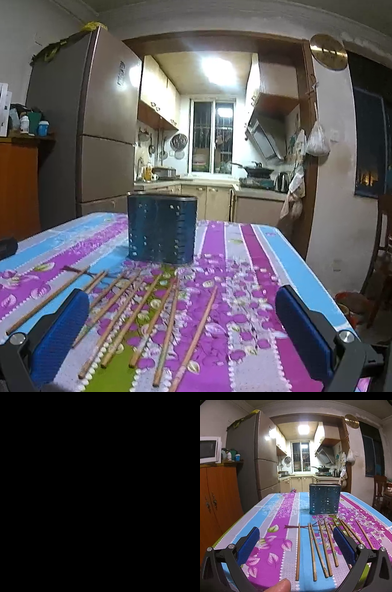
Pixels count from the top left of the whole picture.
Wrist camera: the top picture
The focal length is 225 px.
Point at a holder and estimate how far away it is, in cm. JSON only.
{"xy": [162, 228], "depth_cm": 44.7}
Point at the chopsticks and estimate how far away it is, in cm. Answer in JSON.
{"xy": [133, 321], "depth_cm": 27.8}
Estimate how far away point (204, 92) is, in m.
3.25
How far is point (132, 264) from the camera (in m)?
0.46
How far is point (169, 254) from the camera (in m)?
0.46
